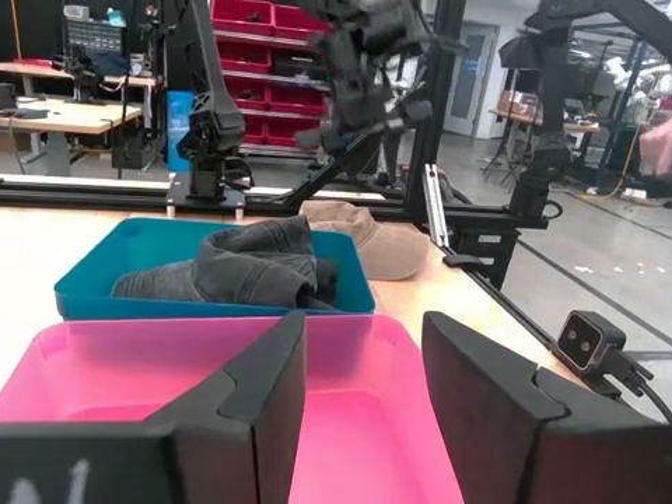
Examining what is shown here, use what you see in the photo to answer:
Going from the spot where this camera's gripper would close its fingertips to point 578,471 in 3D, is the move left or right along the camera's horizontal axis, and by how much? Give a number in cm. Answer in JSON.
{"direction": "right", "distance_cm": 2.0}

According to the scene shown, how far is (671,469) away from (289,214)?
75.1 cm

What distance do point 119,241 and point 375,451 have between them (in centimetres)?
33.2

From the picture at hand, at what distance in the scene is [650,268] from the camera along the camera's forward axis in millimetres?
3185

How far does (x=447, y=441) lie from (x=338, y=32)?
0.554m

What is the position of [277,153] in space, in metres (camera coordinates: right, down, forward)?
(-0.472, -0.796, 3.661)

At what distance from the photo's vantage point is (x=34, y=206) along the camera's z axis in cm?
66.8

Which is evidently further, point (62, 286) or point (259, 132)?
point (259, 132)

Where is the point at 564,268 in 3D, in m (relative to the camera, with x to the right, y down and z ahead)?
(1.489, 0.106, 2.974)

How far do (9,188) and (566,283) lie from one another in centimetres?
283.1

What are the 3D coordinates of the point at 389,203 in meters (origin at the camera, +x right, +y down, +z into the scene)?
(0.100, -0.090, 0.856)

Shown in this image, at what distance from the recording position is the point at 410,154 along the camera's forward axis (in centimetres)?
80.0

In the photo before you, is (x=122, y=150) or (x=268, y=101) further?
(x=268, y=101)

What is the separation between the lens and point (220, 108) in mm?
677

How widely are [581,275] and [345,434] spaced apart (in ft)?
9.891

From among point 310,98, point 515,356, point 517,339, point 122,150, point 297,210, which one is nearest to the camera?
point 515,356

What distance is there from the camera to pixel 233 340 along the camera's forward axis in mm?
339

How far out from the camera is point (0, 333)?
38.5cm

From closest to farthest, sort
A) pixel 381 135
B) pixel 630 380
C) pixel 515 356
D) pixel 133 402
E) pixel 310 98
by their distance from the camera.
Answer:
1. pixel 515 356
2. pixel 133 402
3. pixel 630 380
4. pixel 381 135
5. pixel 310 98

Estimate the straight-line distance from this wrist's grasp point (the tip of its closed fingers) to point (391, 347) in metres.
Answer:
0.261

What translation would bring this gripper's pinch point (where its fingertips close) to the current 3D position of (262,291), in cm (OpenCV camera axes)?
(-6.7, 1.2, 25.3)

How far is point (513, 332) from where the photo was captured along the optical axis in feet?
1.652

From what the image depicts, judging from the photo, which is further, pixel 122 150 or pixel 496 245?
pixel 122 150

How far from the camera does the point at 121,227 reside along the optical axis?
47.4 centimetres

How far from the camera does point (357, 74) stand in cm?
54.8

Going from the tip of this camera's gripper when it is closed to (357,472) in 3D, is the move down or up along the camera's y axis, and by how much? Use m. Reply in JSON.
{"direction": "down", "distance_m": 0.128}

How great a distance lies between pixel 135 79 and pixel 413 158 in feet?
10.758
